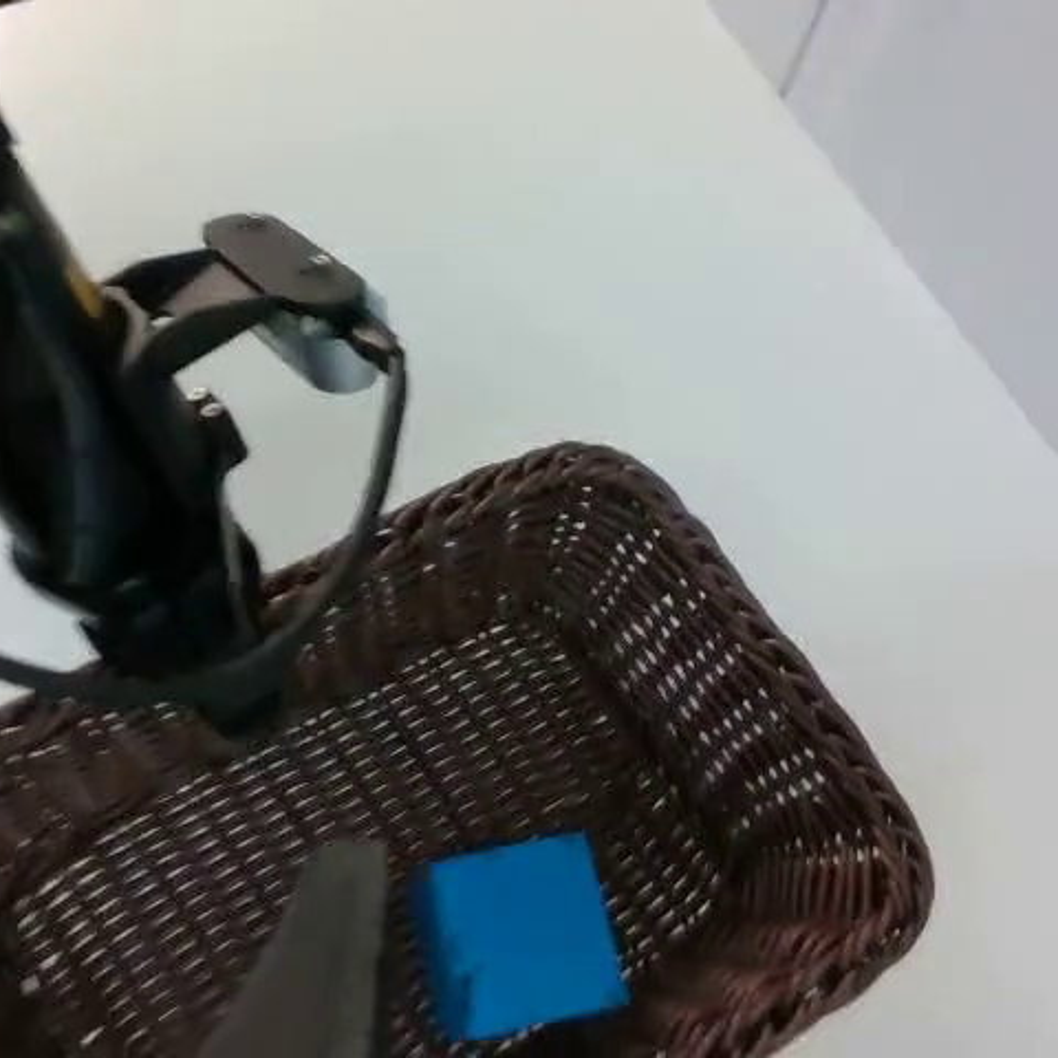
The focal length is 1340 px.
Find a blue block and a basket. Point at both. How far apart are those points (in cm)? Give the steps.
Blue block: at (512, 915), depth ≈ 45.6 cm
Basket: at (552, 660), depth ≈ 55.9 cm
Gap across the image ≈ 8.5 cm
Depth gap = 55.9 - 45.6 = 10.3 cm
Total distance = √(gap across the image² + depth gap²) = √(8.5² + 10.3²) = 13.4 cm
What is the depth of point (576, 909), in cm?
45.9
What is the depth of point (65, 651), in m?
0.569
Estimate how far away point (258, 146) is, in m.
0.701
